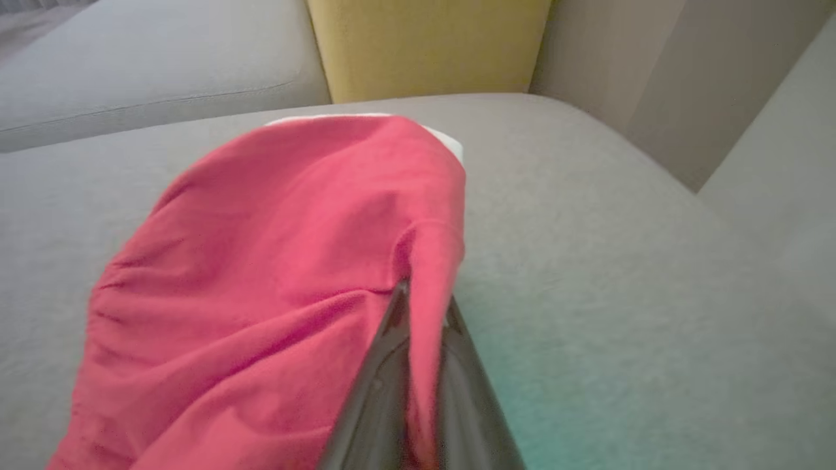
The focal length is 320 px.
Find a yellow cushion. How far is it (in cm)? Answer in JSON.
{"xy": [425, 46], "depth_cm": 40.7}
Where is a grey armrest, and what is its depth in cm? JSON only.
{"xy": [771, 169], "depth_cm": 44.2}
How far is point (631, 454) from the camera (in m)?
0.134
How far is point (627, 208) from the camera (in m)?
0.238
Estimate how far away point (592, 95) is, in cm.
41.0
